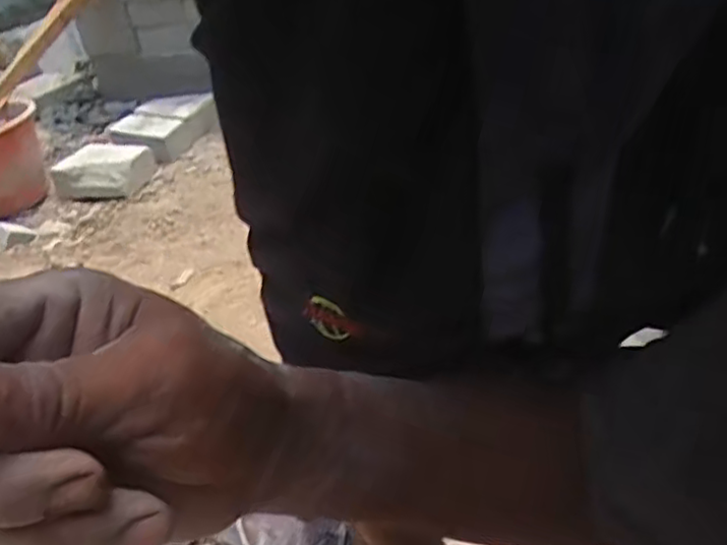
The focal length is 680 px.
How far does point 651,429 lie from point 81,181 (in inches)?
55.03

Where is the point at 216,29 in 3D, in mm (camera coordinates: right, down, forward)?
(-58, -95, 265)

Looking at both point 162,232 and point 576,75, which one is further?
point 162,232

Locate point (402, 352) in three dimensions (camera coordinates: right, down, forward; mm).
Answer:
(20, 41, 353)

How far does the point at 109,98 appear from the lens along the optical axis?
194.2 cm

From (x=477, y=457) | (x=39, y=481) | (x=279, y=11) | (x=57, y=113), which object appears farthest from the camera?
(x=57, y=113)

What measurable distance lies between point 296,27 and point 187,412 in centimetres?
14.2

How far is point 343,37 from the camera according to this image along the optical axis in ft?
0.80

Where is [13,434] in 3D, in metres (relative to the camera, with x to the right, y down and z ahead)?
(-0.088, 0.041, 0.168)

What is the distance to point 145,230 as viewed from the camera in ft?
4.53

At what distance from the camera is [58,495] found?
0.17 meters

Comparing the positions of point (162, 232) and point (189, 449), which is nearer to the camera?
point (189, 449)

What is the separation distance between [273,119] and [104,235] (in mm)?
1198

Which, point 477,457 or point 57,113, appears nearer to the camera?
point 477,457

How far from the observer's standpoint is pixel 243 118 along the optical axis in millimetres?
292

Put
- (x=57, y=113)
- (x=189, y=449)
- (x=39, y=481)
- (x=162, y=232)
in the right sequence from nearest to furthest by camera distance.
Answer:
(x=39, y=481), (x=189, y=449), (x=162, y=232), (x=57, y=113)

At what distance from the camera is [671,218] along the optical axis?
0.27 meters

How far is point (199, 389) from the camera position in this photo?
19.4 centimetres

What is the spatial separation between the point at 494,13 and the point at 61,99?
6.804 feet

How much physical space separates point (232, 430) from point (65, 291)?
64mm

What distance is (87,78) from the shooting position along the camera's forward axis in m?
2.10

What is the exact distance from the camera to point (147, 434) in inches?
7.37

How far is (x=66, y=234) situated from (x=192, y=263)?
317 mm
